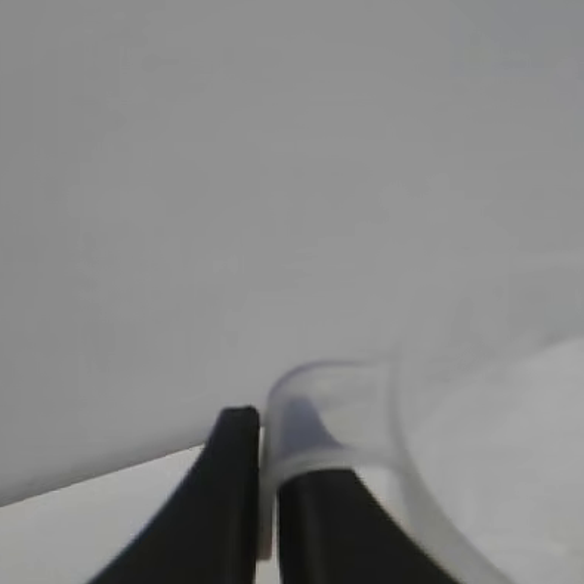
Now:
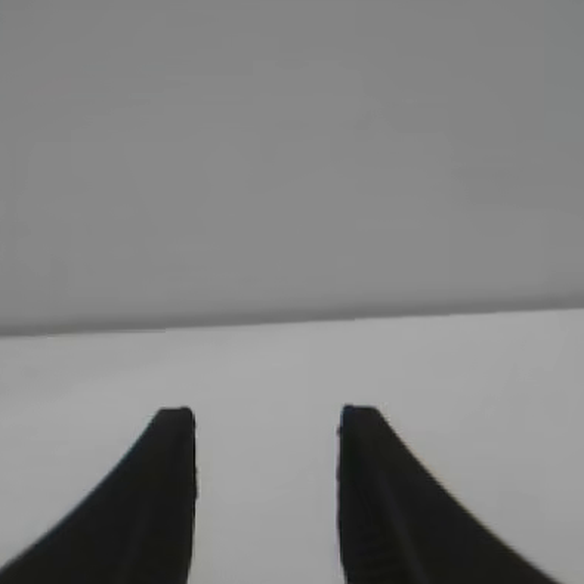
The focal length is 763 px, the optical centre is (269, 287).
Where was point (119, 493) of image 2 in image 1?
on the gripper
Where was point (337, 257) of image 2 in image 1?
out of view
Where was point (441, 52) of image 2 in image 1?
[2, 183]
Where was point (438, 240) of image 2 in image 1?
[87, 370]
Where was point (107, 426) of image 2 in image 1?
out of view
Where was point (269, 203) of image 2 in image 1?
out of view
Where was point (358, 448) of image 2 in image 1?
on the gripper
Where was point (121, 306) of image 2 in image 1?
out of view
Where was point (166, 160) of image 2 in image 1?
out of view
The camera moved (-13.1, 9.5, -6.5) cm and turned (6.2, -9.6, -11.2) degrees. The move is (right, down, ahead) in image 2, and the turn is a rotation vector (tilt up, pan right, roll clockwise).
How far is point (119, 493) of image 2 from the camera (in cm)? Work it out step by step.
Same point in image 1: it moves with the camera, so can't triangulate
Estimated depth ≈ 9.2 cm
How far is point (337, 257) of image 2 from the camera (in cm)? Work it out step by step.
Same point in image 1: out of view, so can't triangulate
Estimated depth ≈ 43.9 cm
